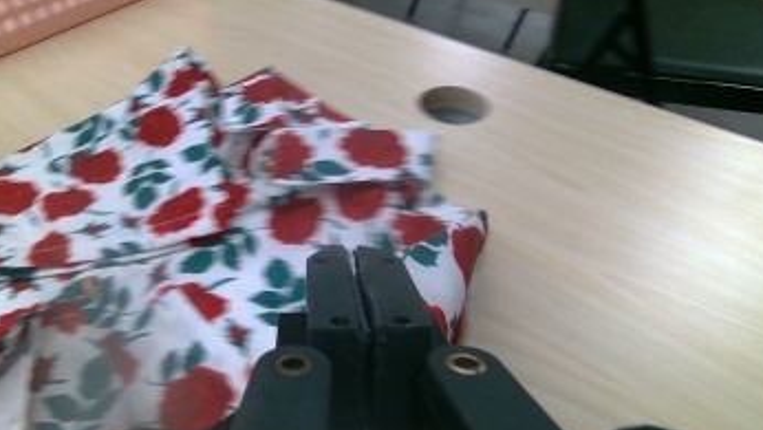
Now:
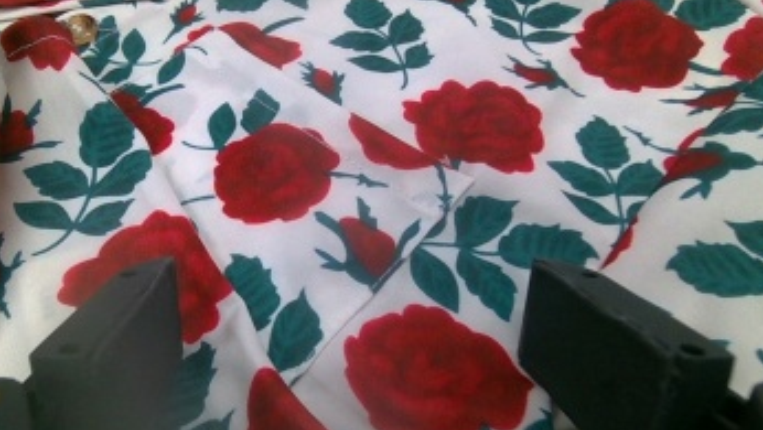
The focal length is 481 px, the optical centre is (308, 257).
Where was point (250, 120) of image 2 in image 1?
[186, 363]
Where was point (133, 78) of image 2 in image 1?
[119, 325]
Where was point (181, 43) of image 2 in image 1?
[153, 297]
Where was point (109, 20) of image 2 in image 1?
[108, 280]
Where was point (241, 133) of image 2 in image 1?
[180, 373]
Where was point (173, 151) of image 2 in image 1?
[136, 385]
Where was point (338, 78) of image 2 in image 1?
[247, 331]
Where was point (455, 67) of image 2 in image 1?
hidden
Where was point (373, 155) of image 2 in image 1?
hidden
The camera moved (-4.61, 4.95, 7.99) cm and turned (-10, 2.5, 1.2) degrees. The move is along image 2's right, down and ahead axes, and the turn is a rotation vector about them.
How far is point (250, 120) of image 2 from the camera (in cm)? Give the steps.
In image 1: (186, 363)
Lens distortion: small
With the camera's turn undone = (186, 363) rotated by (10, -2.5, -1.2) degrees = (168, 281)
Shift in y = 281 - 120 = 161 px
Pixels from centre = 281 - 257 = 24 px
Depth = (focal length × move down - pixels from centre × move ahead) / shift = (481 × 4.95 - 24 × 7.99) / 161 = (2380.95 - 191.76) / 161 = 2189.19 / 161 = 13.6 cm
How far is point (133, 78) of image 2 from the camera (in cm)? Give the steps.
In image 1: (119, 325)
Lens distortion: small
With the camera's turn undone = (119, 325) rotated by (10, -2.5, -1.2) degrees = (97, 245)
Shift in y = 245 - 78 = 167 px
Pixels from centre = 245 - 257 = -12 px
Depth = (focal length × move down - pixels from centre × move ahead) / shift = (481 × 4.95 - (-12) × 7.99) / 167 = (2380.95 - (-95.88)) / 167 = 2476.83 / 167 = 14.8 cm
